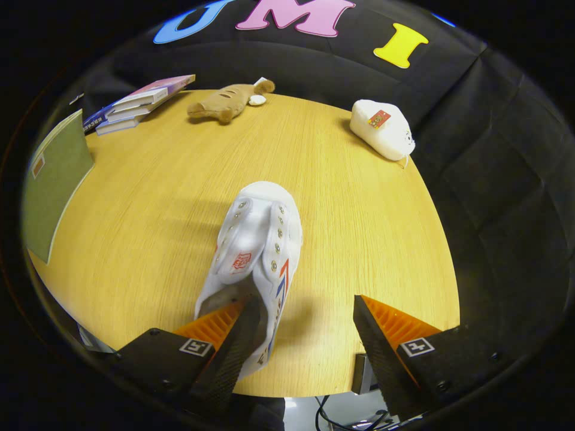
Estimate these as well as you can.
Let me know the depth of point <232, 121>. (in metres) 0.403 m from the camera.
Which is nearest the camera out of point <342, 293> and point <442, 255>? Point <342, 293>, I think.
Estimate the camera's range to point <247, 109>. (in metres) Estimated at 0.449 m.
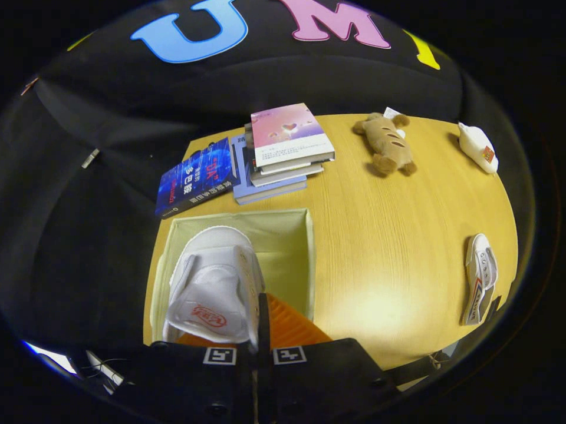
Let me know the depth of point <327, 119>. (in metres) 0.553 m from the camera.
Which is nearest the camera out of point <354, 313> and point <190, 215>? Point <354, 313>, I think.
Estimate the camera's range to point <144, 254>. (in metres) Estimated at 0.702 m.
